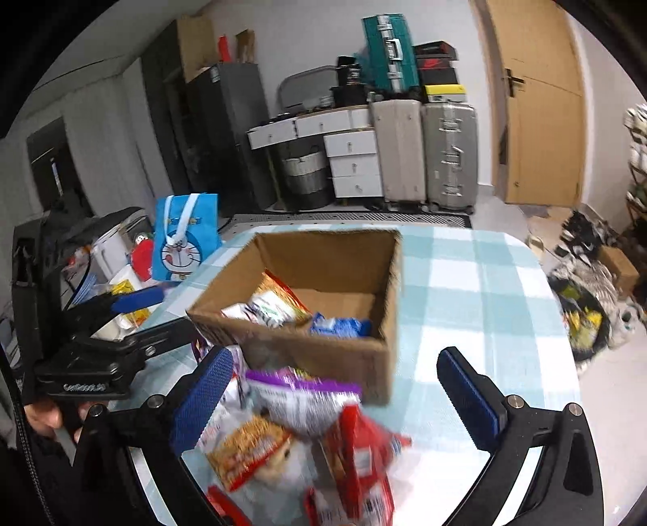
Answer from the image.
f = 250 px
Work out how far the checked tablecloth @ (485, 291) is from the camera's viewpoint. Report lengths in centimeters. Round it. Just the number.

34

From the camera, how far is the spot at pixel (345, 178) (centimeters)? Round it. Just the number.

192

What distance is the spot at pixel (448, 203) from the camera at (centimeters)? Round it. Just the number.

170

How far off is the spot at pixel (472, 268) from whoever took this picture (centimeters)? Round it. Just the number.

39

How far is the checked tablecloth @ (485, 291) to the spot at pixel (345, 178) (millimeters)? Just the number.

1799

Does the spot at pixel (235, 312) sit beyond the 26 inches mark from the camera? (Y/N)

N.

